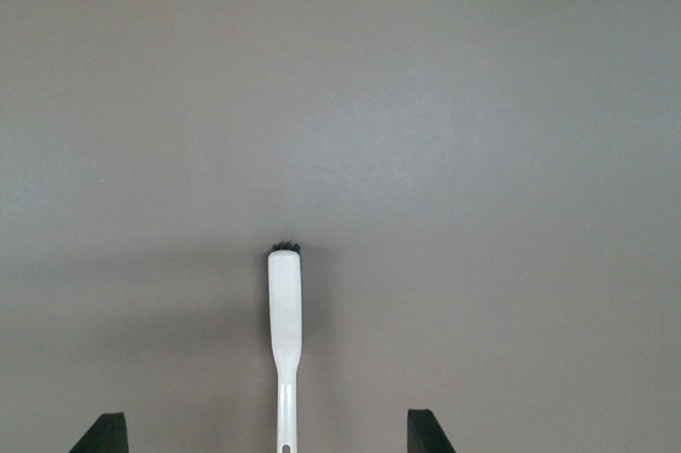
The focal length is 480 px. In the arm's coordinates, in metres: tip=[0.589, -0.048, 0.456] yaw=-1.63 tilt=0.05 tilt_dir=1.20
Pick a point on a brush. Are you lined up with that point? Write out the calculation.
Brush: pixel (284, 257)
Spot straight below the gripper: (304, 256)
Error right in the picture: about -0.023 m
Error up in the picture: about 0.006 m
Picture right, in the arm's axes = (cos(yaw), sin(yaw)) = (cos(-1.63), sin(-1.63)) = (-0.059, -0.998)
Picture up, in the arm's axes = (-sin(yaw), cos(yaw)) = (0.998, -0.059)
Move = error right * picture right + error up * picture up = -0.023 * (-0.059, -0.998) + 0.006 * (0.998, -0.059) = (0.007, 0.023) m
Target = tip + move = (0.589, -0.048) + (0.007, 0.023) = (0.596, -0.025) m
Distance to move = sqrt(0.007^2 + 0.023^2) = 0.024 m
Lined up (within 0.02 m)? 0.024 >= 0.02, so no
